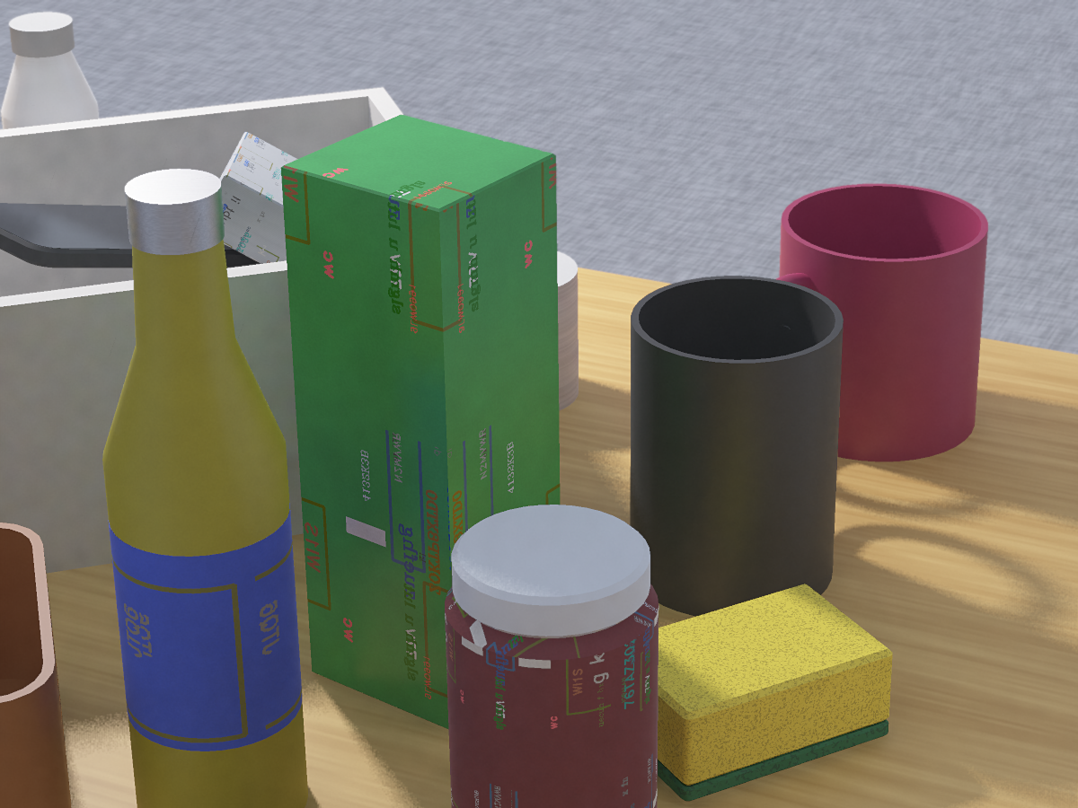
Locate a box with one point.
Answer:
(415, 382)

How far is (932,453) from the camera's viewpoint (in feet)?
3.733

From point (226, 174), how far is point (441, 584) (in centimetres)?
23.2

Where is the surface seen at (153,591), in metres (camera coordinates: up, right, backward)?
(-0.061, -0.126, -0.843)

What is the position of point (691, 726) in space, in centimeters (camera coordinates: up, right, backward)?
(-11.1, 5.2, -89.2)

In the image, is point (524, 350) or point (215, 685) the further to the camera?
point (524, 350)

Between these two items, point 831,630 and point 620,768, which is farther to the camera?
point 831,630

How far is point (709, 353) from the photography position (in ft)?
3.446

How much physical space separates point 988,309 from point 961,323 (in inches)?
74.79

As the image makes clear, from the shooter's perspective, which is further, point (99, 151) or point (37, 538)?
point (99, 151)

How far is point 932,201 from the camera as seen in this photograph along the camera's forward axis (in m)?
1.163

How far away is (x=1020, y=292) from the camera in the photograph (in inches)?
119.23

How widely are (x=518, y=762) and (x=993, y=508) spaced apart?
34.4 centimetres

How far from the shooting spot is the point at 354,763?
3.052 ft

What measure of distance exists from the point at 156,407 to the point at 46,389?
0.212 m

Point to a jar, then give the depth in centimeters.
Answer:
(552, 663), 80.3 centimeters

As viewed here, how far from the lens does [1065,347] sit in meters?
2.890

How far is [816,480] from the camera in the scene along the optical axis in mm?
1003

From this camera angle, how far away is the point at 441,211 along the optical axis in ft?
2.809
